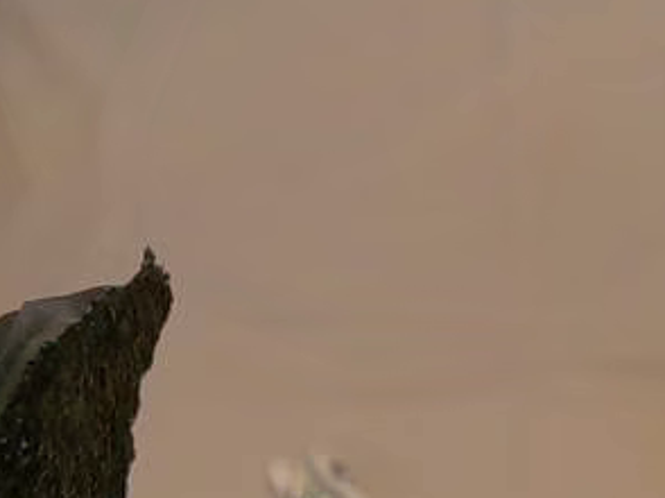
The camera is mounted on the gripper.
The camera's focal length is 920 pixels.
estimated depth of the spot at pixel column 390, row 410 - 44.7 cm
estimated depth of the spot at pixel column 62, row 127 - 64.1 cm
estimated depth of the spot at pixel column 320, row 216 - 55.2 cm
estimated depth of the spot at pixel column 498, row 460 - 41.6 cm
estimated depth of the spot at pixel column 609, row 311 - 47.1 cm
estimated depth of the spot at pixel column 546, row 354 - 45.6 cm
